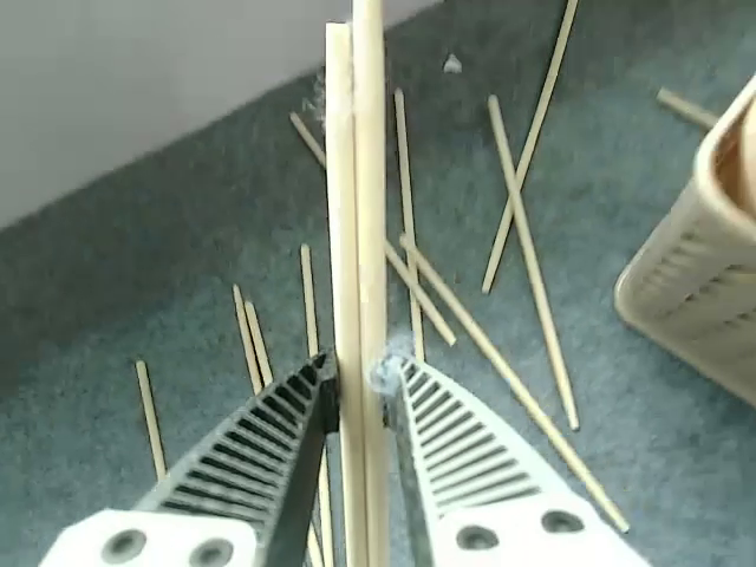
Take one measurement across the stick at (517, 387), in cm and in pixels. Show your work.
Real size ≈ 19.5 cm
Opposite edges: (403, 237), (627, 531)
Apparent size = √((627 − 403)² + (531 − 237)²) = 370 px
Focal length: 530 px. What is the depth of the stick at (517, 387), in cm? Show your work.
Distance from the camera = focal length × real size / apparent size = 530 × 19.5 / 370 = 27.9 cm
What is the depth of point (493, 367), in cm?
29.8
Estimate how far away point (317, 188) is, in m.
0.354
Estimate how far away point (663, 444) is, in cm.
26.8
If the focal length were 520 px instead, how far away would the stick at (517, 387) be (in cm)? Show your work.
Distance from the camera = focal length × real size / apparent size = 520 × 19.5 / 370 = 27.4 cm
